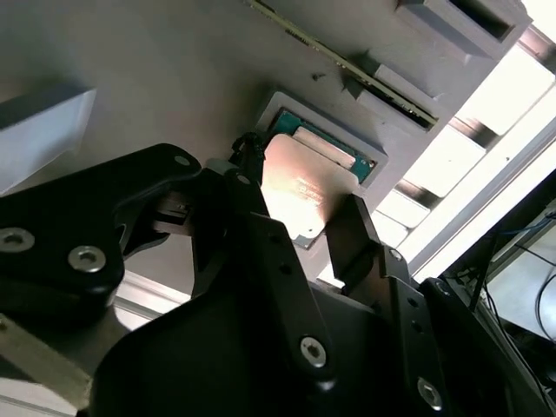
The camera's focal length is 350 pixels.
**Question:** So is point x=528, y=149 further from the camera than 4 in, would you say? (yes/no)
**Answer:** Yes

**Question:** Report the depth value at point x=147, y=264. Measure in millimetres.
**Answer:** 198 mm

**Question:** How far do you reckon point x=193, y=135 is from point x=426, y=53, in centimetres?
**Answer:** 10.5 cm

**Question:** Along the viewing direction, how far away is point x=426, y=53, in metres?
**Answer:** 0.138 m

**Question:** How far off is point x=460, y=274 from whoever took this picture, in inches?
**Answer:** 47.3 in

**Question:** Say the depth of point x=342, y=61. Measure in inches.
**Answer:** 4.9 in

